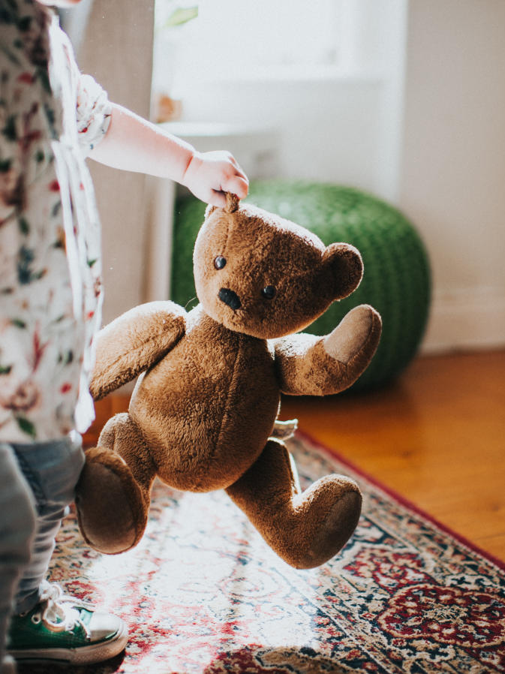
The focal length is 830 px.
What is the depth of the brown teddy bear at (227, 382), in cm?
77.3
